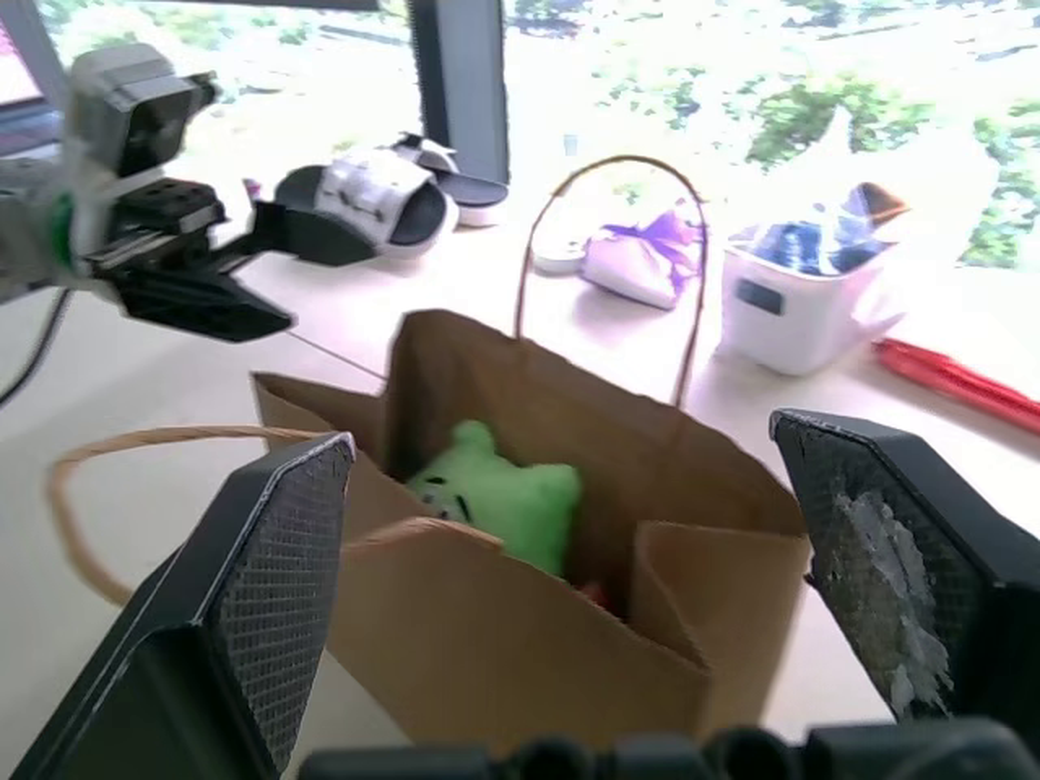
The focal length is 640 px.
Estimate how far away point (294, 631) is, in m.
0.077
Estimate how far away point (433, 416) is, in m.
0.316
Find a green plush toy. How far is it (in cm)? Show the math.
Position in the image: (472, 486)
Edges: (436, 459), (569, 524)
Apparent size = √((569 - 436)² + (524 - 459)²) = 148 px
Actual size ≈ 6.5 cm
Depth = focal length · actual size / apparent size = 640 · 6.5 / 148 = 28.1 cm
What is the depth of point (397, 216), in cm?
67.2
